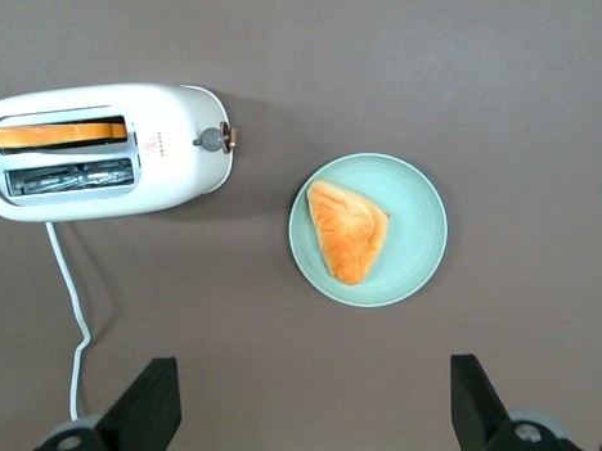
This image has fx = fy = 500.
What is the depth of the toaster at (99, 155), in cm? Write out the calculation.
True span ~ 12.7 cm
Opposite edges: (94, 87), (105, 216)
Span in pixels = sqrt((105 - 94)**2 + (216 - 87)**2) = 129 px
Distance = focal length * true span / span in pixels = 500 * 12.7 / 129 = 49.2 cm
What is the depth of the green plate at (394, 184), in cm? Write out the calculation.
True span ~ 20.2 cm
Opposite edges: (313, 284), (423, 174)
Span in pixels = sqrt((423 - 313)**2 + (284 - 174)**2) = 156 px
Distance = focal length * true span / span in pixels = 500 * 20.2 / 156 = 64.7 cm
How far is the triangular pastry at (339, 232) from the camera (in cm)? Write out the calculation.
True span ~ 9.7 cm
Opposite edges: (311, 218), (379, 252)
Span in pixels = sqrt((379 - 311)**2 + (252 - 218)**2) = 76 px
Distance = focal length * true span / span in pixels = 500 * 9.7 / 76 = 63.8 cm
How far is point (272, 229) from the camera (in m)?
0.653
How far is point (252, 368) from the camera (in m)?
0.679
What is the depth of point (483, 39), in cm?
61.5
